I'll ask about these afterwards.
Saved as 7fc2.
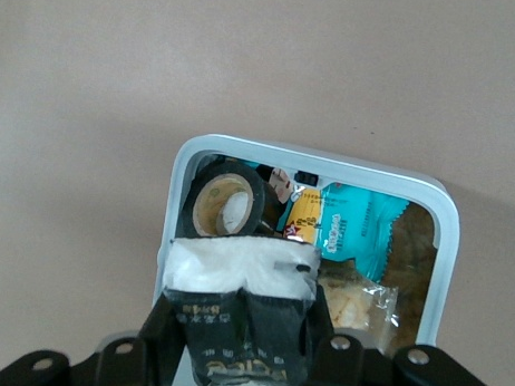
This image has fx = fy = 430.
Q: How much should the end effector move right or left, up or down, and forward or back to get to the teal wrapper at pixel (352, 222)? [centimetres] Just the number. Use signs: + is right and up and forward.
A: (5.3, 1.6, 5.8)
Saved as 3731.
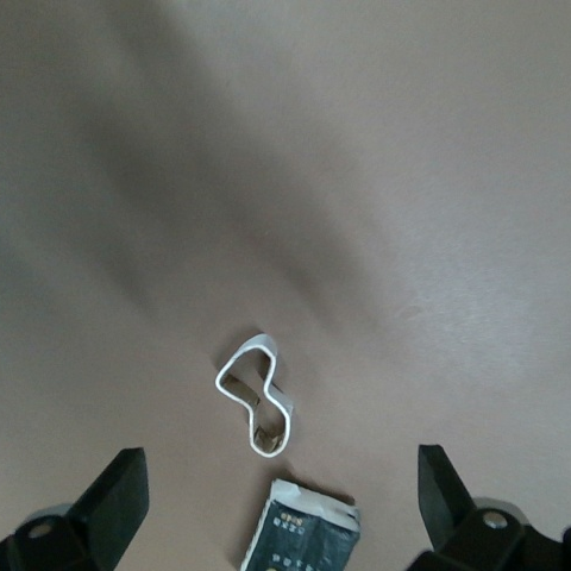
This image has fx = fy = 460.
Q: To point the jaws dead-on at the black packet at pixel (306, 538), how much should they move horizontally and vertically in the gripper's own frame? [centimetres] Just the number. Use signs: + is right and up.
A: (0.8, -8.6)
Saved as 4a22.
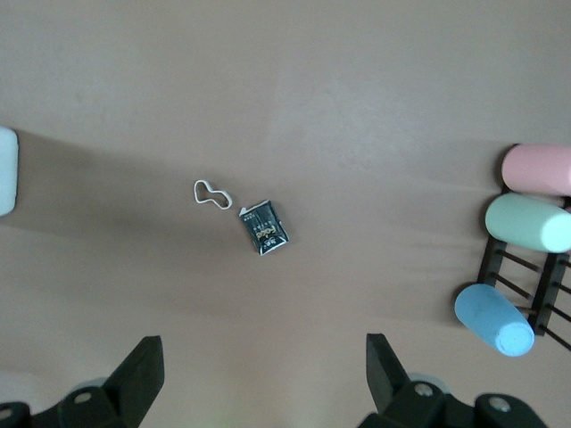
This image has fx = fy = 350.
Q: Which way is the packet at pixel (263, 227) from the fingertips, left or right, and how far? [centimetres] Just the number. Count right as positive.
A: -2.3
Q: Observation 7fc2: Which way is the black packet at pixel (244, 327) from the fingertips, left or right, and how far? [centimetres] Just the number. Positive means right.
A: 0.2
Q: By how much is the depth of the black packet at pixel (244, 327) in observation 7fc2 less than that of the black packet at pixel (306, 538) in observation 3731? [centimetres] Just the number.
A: 11.0
